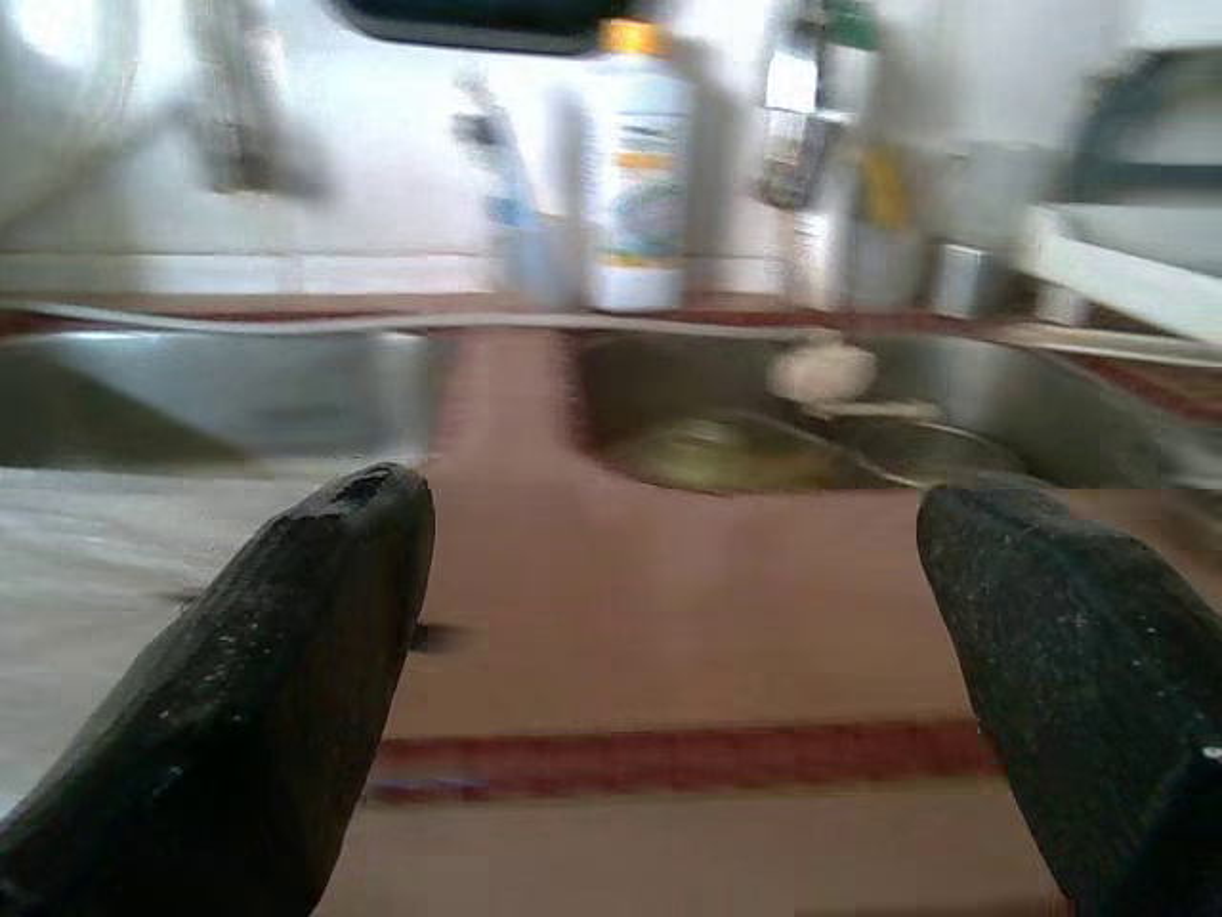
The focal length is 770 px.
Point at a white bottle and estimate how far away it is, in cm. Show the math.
Pixel: (638, 94)
Opposite edges: (587, 164), (686, 167)
Apparent span = √((686 - 587)² + (167 - 164)²) = 99 px
Real span ≈ 8.4 cm
Depth = focal length × real span / apparent span = 770 × 8.4 / 99 = 65.3 cm
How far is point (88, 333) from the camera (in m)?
0.64
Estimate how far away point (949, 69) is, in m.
0.69
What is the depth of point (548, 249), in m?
0.62
